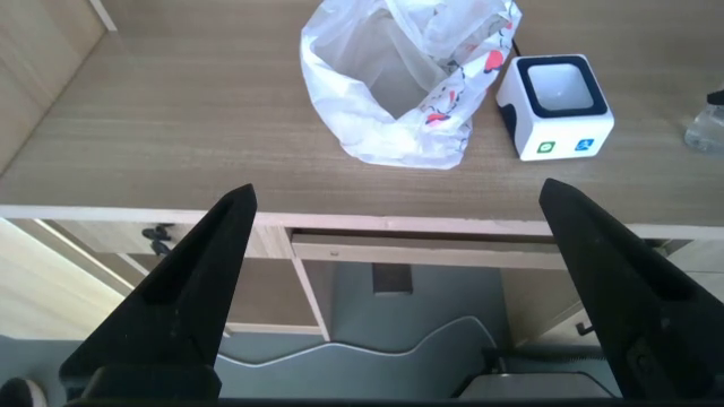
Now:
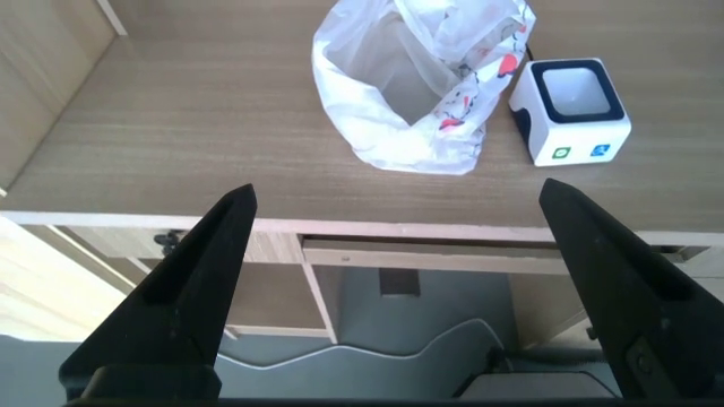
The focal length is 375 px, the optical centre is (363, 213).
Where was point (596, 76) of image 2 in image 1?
[580, 72]
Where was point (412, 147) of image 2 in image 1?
[398, 141]
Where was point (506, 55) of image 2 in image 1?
[492, 51]
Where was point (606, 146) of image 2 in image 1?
[590, 141]
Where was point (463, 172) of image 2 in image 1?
[449, 166]
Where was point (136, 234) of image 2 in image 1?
[124, 228]
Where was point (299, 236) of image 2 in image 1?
[287, 230]
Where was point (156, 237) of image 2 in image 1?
[144, 232]
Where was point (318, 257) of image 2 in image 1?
[307, 251]
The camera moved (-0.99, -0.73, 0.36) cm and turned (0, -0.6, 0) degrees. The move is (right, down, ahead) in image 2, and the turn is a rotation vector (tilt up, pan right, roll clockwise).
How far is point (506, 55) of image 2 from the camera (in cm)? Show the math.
Same point in image 1: (492, 51)
Lens distortion: small
With the camera's turn undone = (492, 51) rotated by (0, 0.6, 0) degrees = (496, 50)
Disparity in x = 496 - 506 = -10 px
Pixels from centre = 496 - 363 = 133 px
Depth = (focal length · move right - pixels from centre · move ahead) / disparity = (375 · (-0.99) - 133 · 0.36) / (-10) = (-371.25 - 47.88) / (-10) = -419.13 / (-10) = 41.9 cm
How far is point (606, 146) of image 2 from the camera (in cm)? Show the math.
Same point in image 1: (590, 141)
Lens distortion: small
With the camera's turn undone = (590, 141) rotated by (0, 0.6, 0) degrees = (595, 141)
Disparity in x = 595 - 606 = -11 px
Pixels from centre = 595 - 363 = 232 px
Depth = (focal length · move right - pixels from centre · move ahead) / disparity = (375 · (-0.99) - 232 · 0.36) / (-11) = (-371.25 - 83.52) / (-11) = -454.77 / (-11) = 41.3 cm
